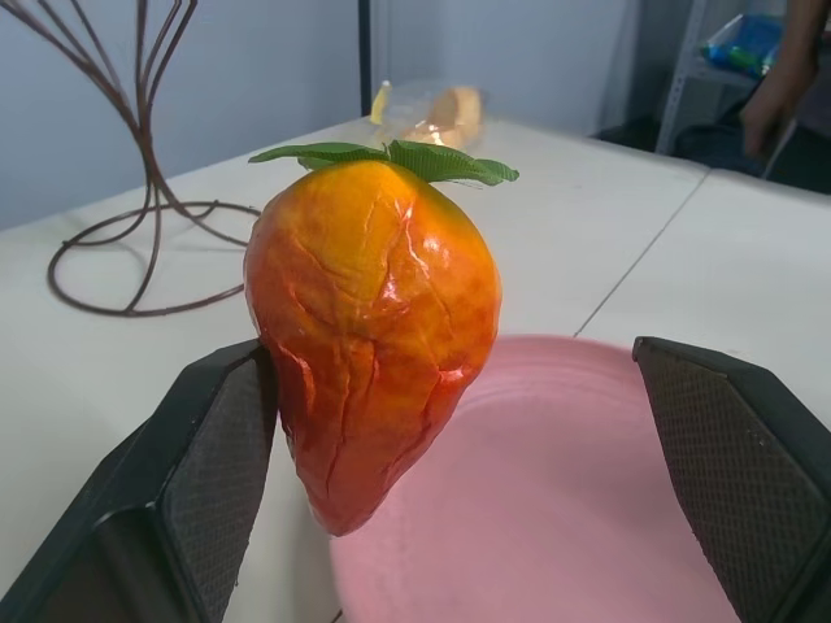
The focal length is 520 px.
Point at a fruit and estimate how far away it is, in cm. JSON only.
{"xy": [369, 305], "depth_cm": 8.0}
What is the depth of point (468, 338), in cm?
8.6
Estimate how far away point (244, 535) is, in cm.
7.7
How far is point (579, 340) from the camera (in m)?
0.279
